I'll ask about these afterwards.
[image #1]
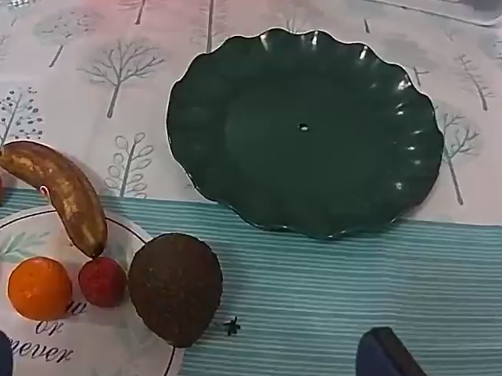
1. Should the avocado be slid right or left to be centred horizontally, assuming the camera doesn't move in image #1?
right
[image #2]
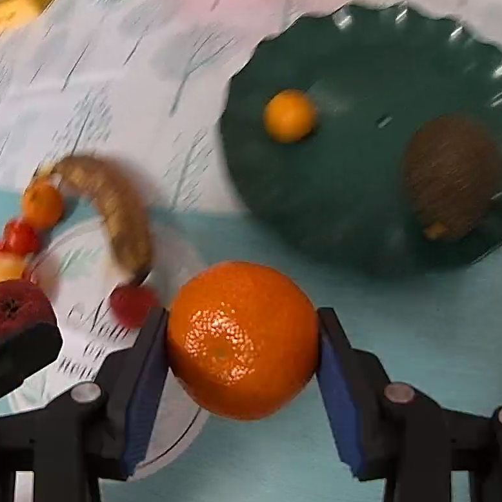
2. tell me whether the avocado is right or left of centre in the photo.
right
